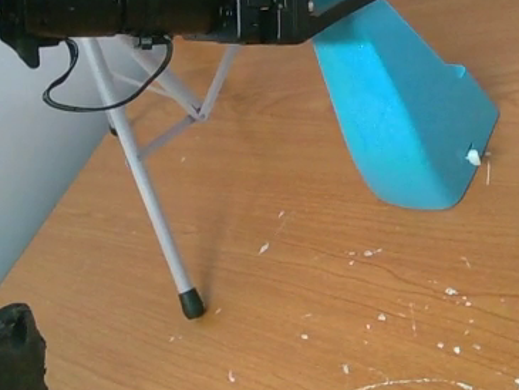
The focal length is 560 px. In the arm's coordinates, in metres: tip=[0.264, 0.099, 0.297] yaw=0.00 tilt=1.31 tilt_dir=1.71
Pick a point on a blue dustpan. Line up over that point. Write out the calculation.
Blue dustpan: pixel (400, 110)
Spot straight below the gripper: below the picture
Gap right in the picture ≈ -0.029 m
Gap up in the picture ≈ 0.258 m
Picture right, in the arm's axes = (cos(yaw), sin(yaw)) = (cos(0.00), sin(0.00)) = (1.000, 0.000)
Picture up, in the arm's axes = (-sin(yaw), cos(yaw)) = (0.000, 1.000)
Move = gap right × picture right + gap up × picture up = -0.029 × (1.000, 0.000) + 0.258 × (0.000, 1.000) = (-0.029, 0.258) m
Goal = tip + move = (0.264, 0.099) + (-0.029, 0.258) = (0.235, 0.357) m
Length of the move = √((-0.029)² + 0.258²) = 0.260 m
Lined up before moving (within 0.02 m)? 0.260 ≥ 0.02, so no
